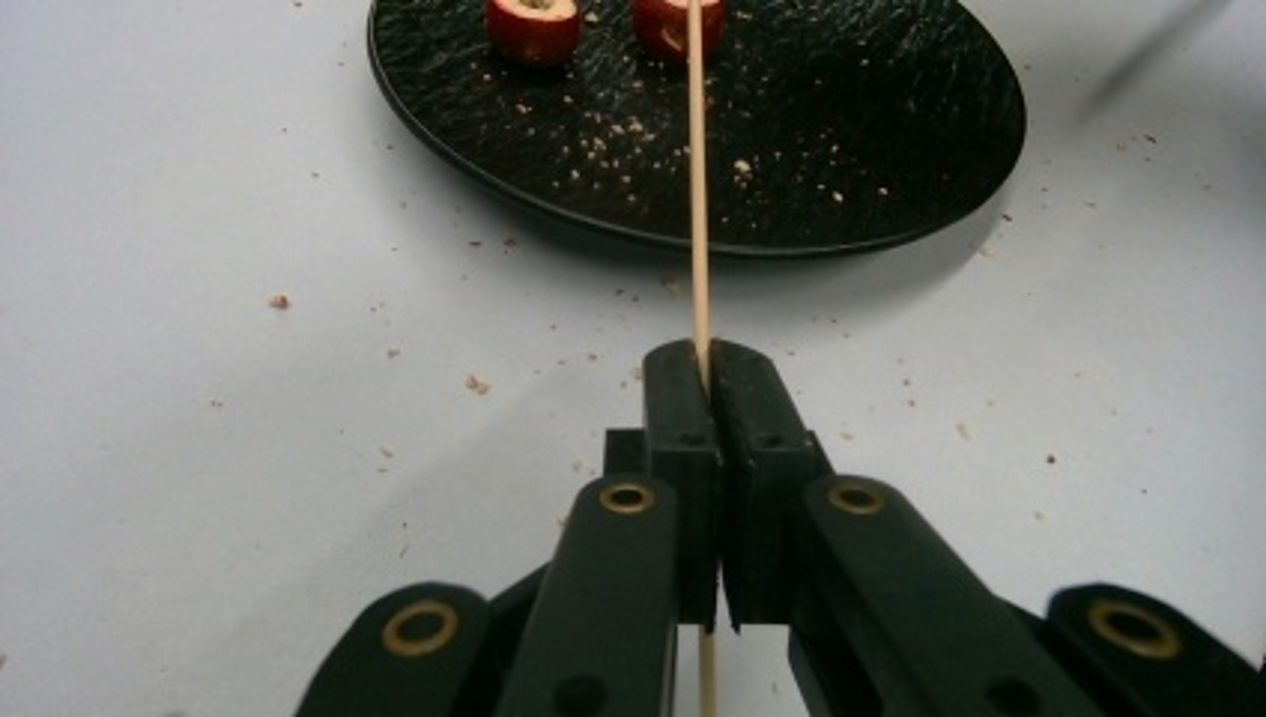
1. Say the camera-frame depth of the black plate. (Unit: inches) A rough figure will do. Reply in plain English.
Roughly 8 in from the viewpoint.
